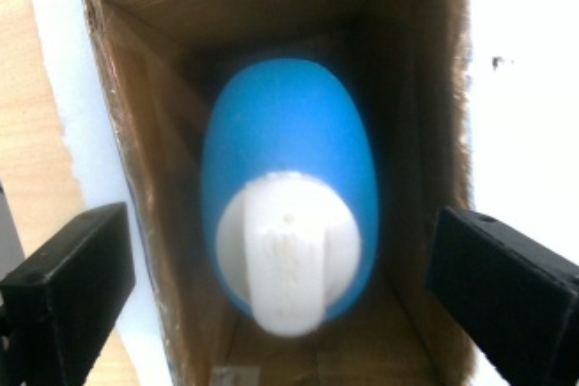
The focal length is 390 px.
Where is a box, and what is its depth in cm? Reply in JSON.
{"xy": [379, 369], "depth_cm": 14.7}
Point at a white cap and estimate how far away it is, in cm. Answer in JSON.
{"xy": [287, 234], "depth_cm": 6.6}
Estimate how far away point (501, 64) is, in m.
0.240
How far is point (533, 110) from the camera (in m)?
0.243
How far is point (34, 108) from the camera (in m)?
0.311
